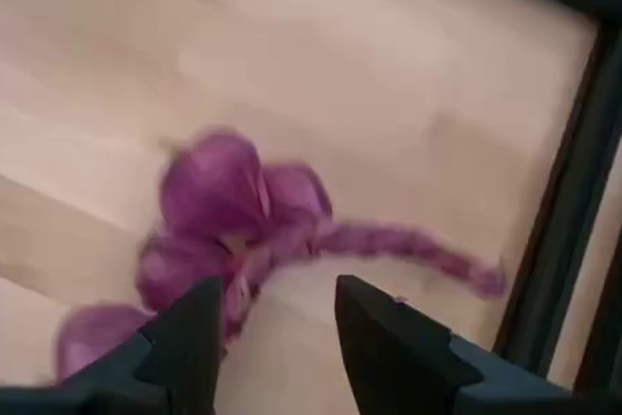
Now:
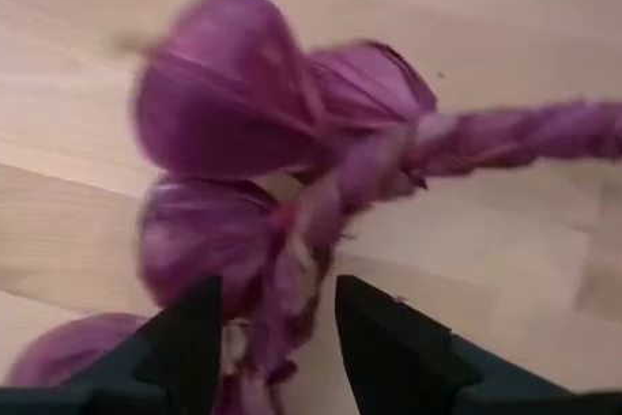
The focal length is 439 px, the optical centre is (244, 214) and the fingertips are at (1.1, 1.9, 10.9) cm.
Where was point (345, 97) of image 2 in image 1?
[279, 197]
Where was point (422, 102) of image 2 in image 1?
[324, 210]
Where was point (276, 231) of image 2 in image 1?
[230, 271]
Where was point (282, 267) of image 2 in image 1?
[230, 291]
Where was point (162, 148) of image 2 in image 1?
[174, 210]
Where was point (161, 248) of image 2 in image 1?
[161, 269]
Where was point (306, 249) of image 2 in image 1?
[246, 284]
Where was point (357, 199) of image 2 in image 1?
[277, 259]
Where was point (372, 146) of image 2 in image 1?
[289, 230]
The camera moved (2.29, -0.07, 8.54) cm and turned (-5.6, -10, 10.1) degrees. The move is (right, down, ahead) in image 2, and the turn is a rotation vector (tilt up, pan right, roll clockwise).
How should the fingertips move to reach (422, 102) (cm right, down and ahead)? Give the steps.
In image 1: (324, 210)
Lens distortion: small
With the camera's turn undone = (324, 210) rotated by (5.6, 10, -10.1) degrees = (401, 144)
Disparity in y = 144 − 102 = 42 px
Pixels from centre = 144 − 214 = -70 px
Depth = (focal length × move down − pixels from centre × move ahead) / disparity = (439 × (-0.07) − (-70) × 8.54) / 42 = (-30.73 − (-597.8)) / 42 = 567.07 / 42 = 13.5 cm
Right of the camera = (x − centre x) × depth / focal length = (422 − 244) × 13.5 / 439 = 5.5 cm
Down from the camera = (y − centre y) × depth / focal length = (102 − 214) × 13.5 / 439 = -3.4 cm
Offset = (right, down, depth) − fingertips = (5.5, -3.4, 13.5) − (1.1, 1.9, 10.9) = (4.4, -5.3, 2.6) cm
Between the fingers? no
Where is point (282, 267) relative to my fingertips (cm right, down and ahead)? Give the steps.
In image 1: (230, 291)
Lens distortion: small
With the camera's turn undone = (230, 291) rotated by (5.6, 10, -10.1) degrees = (316, 243)
Disparity in x = 316 − 282 = 34 px
Pixels from centre = 316 − 244 = 72 px
Depth = (focal length × move right − pixels from centre × move ahead) / disparity = (439 × 2.29 − 72 × 8.54) / 34 = (1005.31 − 614.88) / 34 = 390.43 / 34 = 11.5 cm
Right of the camera = (x − centre x) × depth / focal length = (282 − 244) × 11.5 / 439 = 1.0 cm
Down from the camera = (y − centre y) × depth / focal length = (267 − 214) × 11.5 / 439 = 1.4 cm
Offset = (right, down, depth) − fingertips = (1.0, 1.4, 11.5) − (1.1, 1.9, 10.9) = (-0.1, -0.5, 0.6) cm
Between the fingers? maybe
